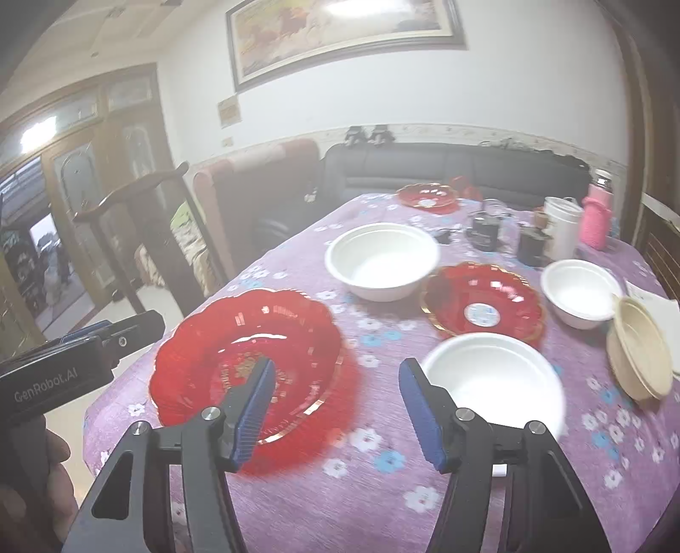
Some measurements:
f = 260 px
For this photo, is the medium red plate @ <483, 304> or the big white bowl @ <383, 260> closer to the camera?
the medium red plate
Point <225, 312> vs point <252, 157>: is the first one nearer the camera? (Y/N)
Y
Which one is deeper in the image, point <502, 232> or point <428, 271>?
point <502, 232>
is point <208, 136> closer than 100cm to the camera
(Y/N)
N
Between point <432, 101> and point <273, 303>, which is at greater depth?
point <432, 101>
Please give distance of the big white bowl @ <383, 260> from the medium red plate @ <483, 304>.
16.5cm
